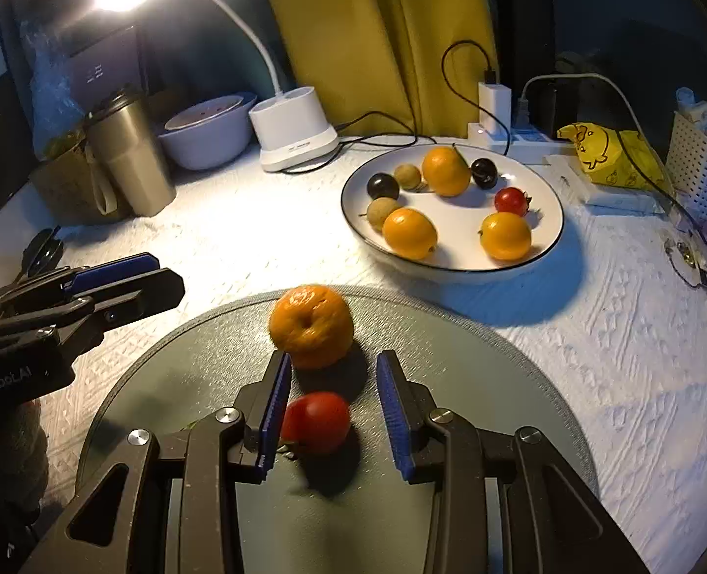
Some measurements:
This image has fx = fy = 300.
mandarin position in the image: x=310, y=326
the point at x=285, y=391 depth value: 0.100 m
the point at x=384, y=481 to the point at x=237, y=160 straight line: 0.417 m
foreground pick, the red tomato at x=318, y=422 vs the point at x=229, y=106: the red tomato at x=318, y=422
